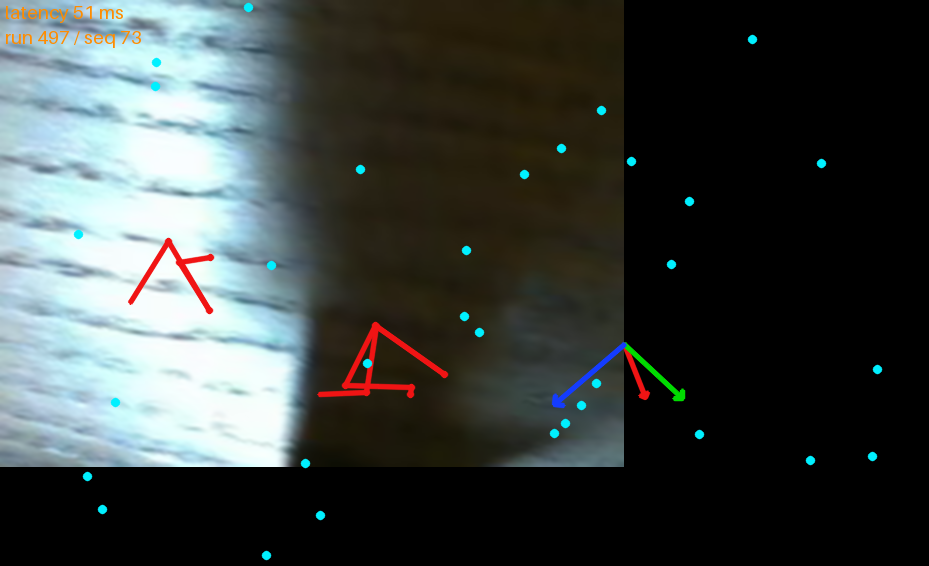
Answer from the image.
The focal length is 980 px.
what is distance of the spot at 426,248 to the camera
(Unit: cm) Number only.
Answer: 8.1
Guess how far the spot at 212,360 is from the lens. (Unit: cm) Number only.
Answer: 9.1
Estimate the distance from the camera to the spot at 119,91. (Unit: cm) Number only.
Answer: 7.9
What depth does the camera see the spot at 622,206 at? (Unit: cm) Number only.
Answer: 7.5
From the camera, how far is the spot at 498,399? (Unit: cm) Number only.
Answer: 8.7
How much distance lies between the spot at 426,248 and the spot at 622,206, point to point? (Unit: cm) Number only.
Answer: 1.6
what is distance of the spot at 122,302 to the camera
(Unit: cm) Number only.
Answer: 9.0
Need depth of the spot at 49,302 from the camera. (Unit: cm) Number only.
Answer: 9.3
